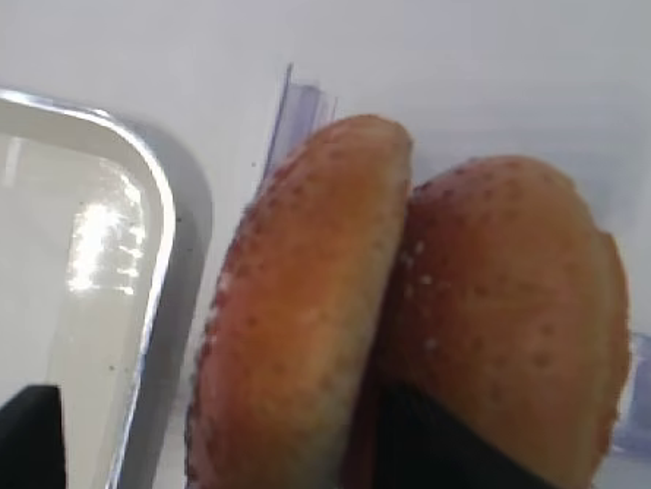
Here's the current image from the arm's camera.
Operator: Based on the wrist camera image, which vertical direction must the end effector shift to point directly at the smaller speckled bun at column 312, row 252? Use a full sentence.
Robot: It has to go up to point at the smaller speckled bun at column 312, row 252.
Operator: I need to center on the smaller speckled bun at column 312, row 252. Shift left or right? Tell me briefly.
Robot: Easy: right.
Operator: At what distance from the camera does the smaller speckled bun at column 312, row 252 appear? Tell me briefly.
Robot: Close to 4.3 in.
